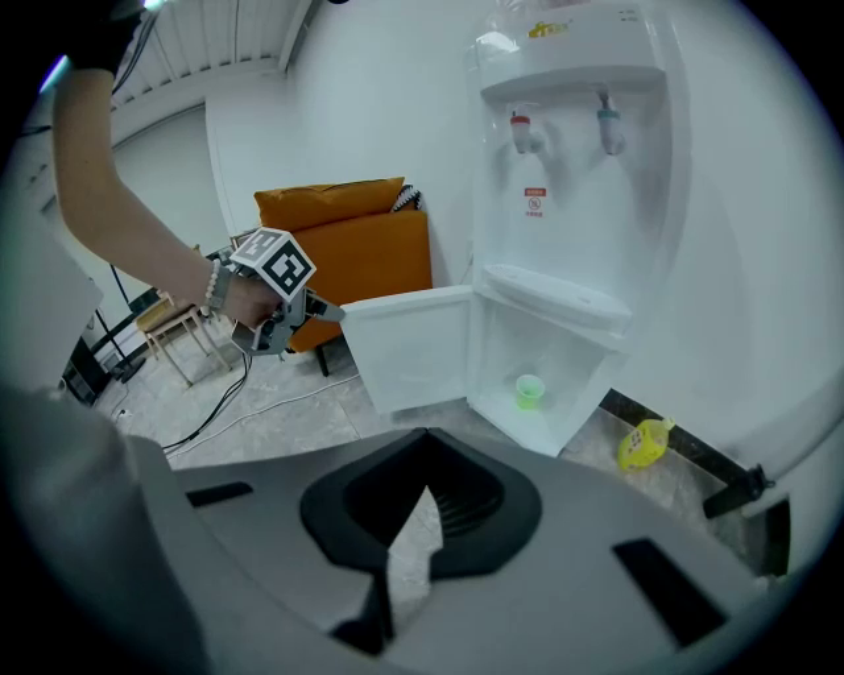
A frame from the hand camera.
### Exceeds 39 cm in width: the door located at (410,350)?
no

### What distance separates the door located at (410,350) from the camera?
about 42.4 cm

